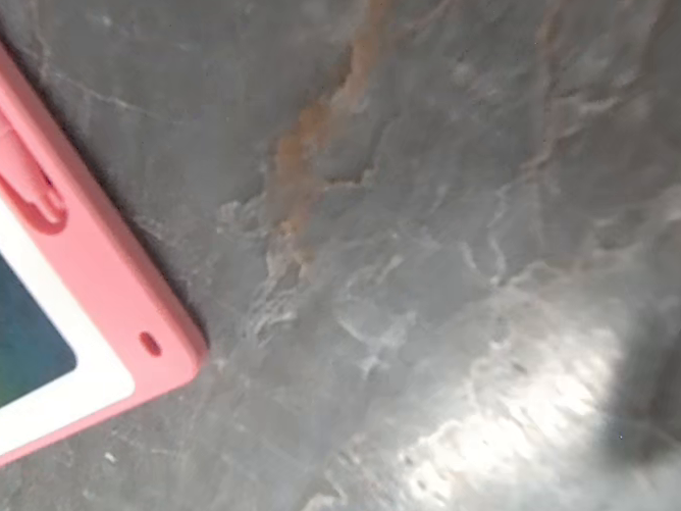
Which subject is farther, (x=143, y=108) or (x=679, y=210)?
(x=143, y=108)

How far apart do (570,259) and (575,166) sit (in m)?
0.013

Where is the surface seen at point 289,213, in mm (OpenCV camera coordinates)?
(-8, -6, 107)

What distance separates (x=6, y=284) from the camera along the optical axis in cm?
13.3

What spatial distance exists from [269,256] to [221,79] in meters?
0.027

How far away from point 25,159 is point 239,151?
0.037 m

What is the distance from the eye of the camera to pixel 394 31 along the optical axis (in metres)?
0.089

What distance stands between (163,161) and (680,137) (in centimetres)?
7.6

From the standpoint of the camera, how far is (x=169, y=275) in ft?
0.401

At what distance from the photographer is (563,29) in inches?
3.17

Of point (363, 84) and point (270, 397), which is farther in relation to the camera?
point (270, 397)

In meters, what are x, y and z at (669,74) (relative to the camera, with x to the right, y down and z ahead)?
(0.039, -0.020, 0.078)

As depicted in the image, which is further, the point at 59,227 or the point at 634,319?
the point at 59,227

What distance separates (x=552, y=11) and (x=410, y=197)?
31mm

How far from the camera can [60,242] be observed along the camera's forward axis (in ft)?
0.401

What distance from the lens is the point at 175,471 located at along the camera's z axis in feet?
0.480

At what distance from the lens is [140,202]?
0.118 metres

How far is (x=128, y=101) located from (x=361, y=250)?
0.138ft

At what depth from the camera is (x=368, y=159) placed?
98 millimetres

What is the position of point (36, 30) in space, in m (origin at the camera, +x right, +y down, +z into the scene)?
(-0.046, -0.033, 0.111)

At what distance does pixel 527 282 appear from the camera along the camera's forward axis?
0.318 feet
